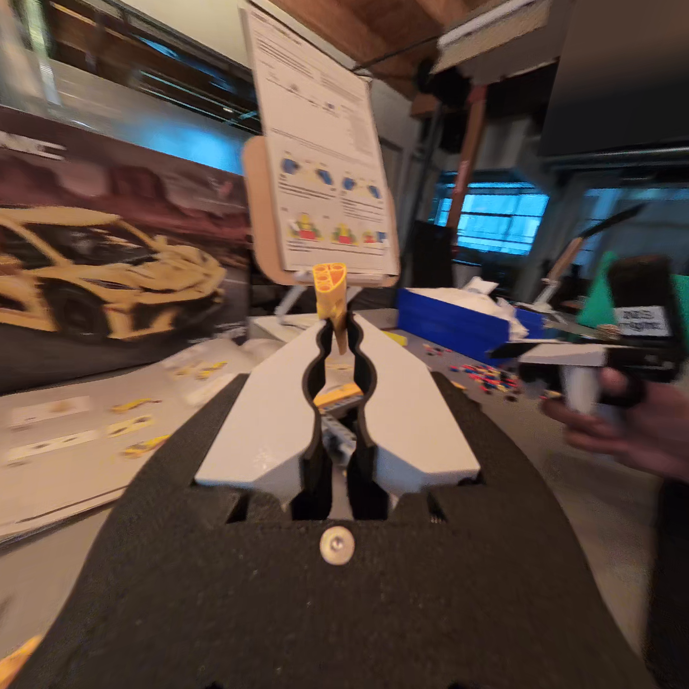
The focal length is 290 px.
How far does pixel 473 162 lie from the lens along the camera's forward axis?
4122mm

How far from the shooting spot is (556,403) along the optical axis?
0.993 feet

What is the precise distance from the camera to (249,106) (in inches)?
147.26

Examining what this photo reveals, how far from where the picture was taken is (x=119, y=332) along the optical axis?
14.00 inches

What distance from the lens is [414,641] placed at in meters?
0.040

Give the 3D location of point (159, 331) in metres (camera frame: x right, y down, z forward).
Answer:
(-0.249, -0.018, 0.390)

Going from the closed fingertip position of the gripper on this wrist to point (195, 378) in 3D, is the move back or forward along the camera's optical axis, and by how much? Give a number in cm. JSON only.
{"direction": "forward", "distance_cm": 18.8}

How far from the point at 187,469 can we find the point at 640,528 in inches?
15.11

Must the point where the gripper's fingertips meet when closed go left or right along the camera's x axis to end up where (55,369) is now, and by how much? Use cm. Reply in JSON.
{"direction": "left", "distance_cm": 31.9}

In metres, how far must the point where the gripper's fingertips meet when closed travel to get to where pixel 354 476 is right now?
0.161

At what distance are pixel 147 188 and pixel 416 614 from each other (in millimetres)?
443

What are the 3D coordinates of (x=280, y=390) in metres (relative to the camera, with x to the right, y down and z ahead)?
(-0.019, 0.014, 0.088)

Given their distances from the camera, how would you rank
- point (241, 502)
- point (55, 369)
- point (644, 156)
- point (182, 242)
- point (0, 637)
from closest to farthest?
1. point (241, 502)
2. point (0, 637)
3. point (55, 369)
4. point (182, 242)
5. point (644, 156)

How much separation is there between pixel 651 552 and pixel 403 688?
1.120ft

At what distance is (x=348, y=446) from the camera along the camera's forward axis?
245 millimetres

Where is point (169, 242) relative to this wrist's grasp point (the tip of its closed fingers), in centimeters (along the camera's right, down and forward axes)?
(-22.5, -11.7, 21.9)

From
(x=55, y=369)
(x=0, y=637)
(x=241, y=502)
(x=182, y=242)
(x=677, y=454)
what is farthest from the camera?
(x=182, y=242)

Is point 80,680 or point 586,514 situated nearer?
point 80,680

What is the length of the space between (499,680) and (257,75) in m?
0.659

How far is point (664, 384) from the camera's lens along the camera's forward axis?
26.5 centimetres

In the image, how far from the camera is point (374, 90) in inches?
164.73

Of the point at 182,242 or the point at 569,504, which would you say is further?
the point at 182,242

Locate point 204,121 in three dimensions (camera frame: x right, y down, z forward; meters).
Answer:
(-1.691, -2.694, 3.498)

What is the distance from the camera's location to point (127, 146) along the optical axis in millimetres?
318

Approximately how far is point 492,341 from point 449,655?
0.614m

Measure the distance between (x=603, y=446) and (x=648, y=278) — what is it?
16.5cm

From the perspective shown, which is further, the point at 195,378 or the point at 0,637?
the point at 195,378
